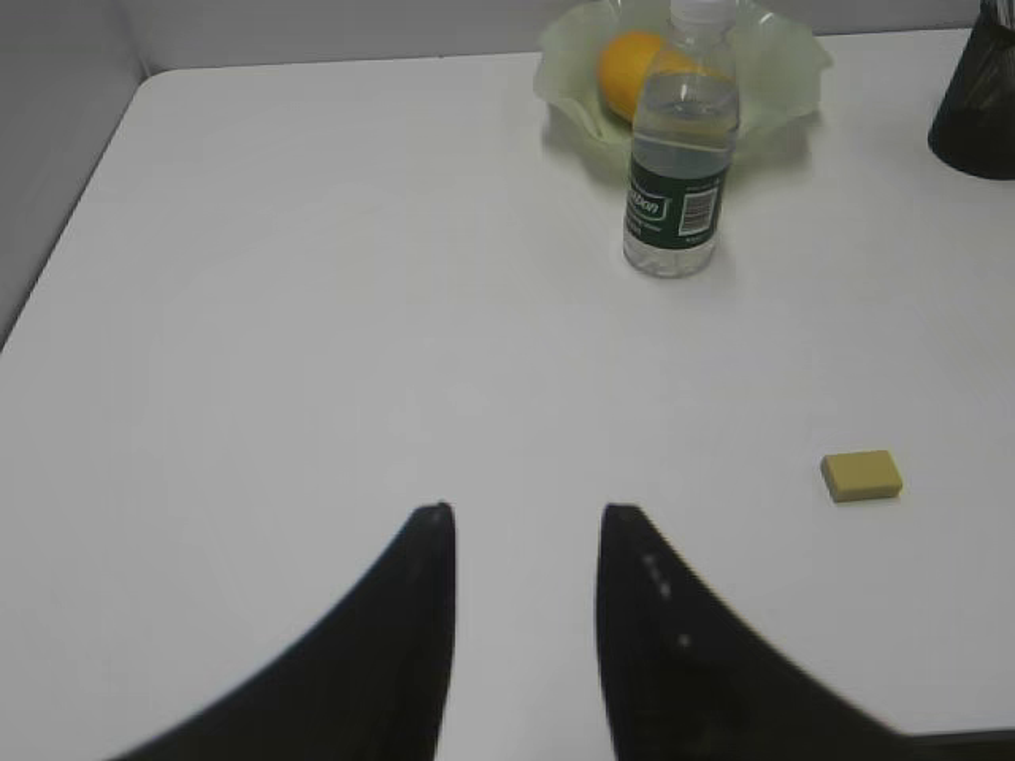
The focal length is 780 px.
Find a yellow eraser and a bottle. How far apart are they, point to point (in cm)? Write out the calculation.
Yellow eraser: pixel (858, 474), depth: about 38.5 cm
Bottle: pixel (689, 103), depth: about 41.8 cm
Gap in the image plane: about 20.7 cm
Depth gap = 41.8 - 38.5 = 3.3 cm
Straight-line distance = sqrt(gap in the image plane^2 + depth gap^2) = sqrt(20.7^2 + 3.3^2) = 21.0 cm
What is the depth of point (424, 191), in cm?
56.2
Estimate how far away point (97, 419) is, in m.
0.44
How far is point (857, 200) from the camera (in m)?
0.54
